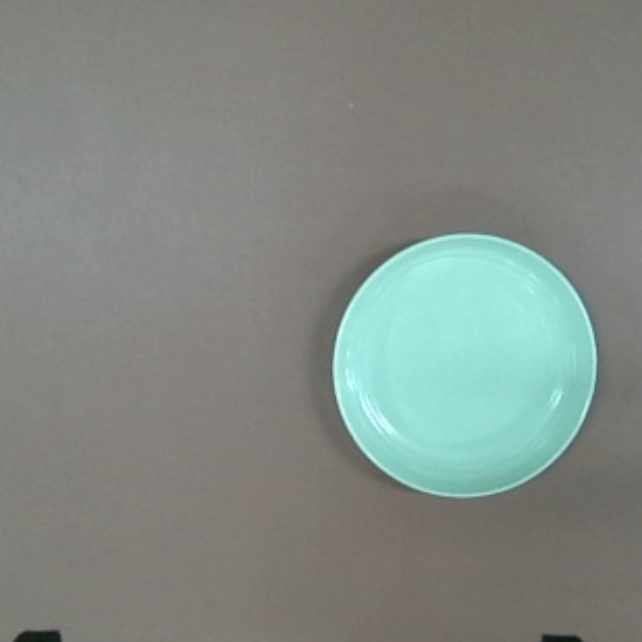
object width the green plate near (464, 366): 20.0 centimetres
